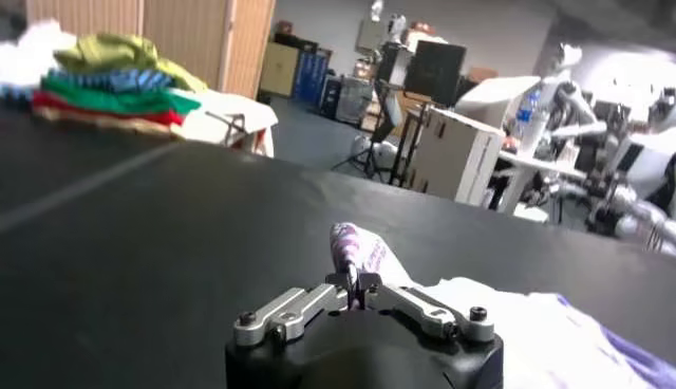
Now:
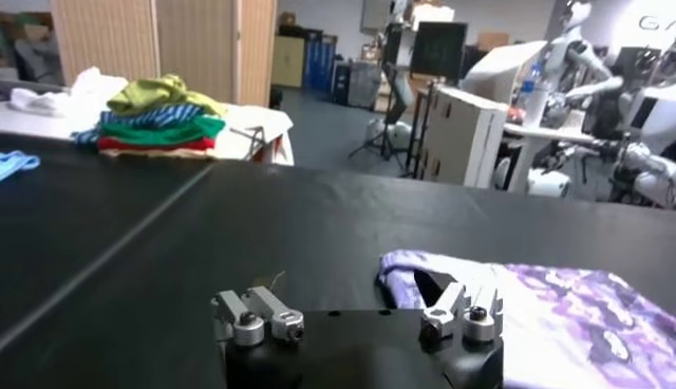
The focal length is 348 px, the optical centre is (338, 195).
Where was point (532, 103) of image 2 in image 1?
[528, 132]
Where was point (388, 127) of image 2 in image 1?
[373, 145]
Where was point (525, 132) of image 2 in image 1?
[519, 161]
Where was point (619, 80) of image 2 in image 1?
[604, 125]
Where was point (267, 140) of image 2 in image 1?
[248, 130]
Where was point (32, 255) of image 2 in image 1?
out of view
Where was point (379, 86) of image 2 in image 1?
[368, 104]
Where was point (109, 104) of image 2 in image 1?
[56, 56]
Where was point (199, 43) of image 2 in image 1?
[188, 29]
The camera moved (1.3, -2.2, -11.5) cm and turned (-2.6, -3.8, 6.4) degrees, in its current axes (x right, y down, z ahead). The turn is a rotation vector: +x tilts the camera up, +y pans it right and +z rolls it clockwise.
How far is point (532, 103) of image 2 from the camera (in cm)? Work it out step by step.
In image 1: (528, 132)
Lens distortion: small
Corrected for the turn = (528, 132) rotated by (2.6, 3.8, -6.4) degrees = (552, 89)
Parallax in x = 552 − 532 = 20 px
Pixels from centre = 552 − 338 = 214 px
Depth = (focal length × move right − pixels from centre × move ahead) ÷ parallax = (348 × 1.3 − 214 × (-11.5)) ÷ 20 = (452.4 − (-2461)) ÷ 20 = 2913.4 ÷ 20 = 145.7 cm
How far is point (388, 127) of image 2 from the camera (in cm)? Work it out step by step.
In image 1: (373, 145)
Lens distortion: small
Corrected for the turn = (373, 145) rotated by (2.6, 3.8, -6.4) degrees = (390, 123)
Parallax in y = 123 − 127 = -4 px, too small to triangulate
Estimated depth ≈ 391.9 cm
